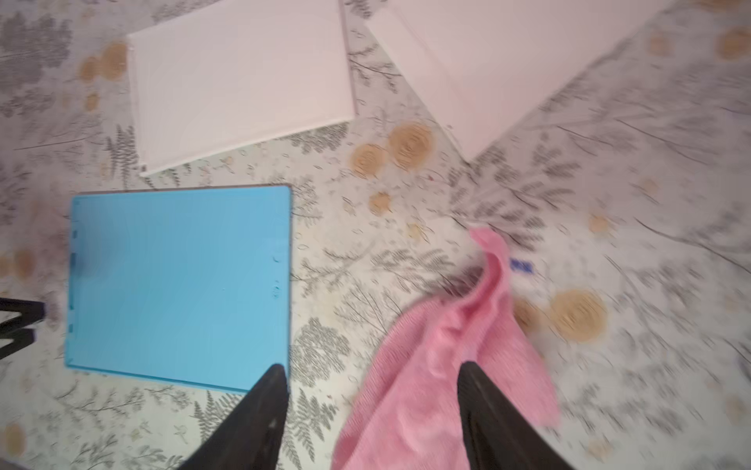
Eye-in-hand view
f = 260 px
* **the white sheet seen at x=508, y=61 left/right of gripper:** Right.
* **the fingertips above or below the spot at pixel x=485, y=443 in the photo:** Above.
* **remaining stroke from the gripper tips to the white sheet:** 7.5 inches.
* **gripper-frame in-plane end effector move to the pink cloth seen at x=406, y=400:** Right: 1.1 inches, down: 4.7 inches.
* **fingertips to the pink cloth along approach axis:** 2.8 inches.
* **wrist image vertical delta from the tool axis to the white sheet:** Up: 4.3 inches.
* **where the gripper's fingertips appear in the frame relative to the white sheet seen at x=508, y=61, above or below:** Below.
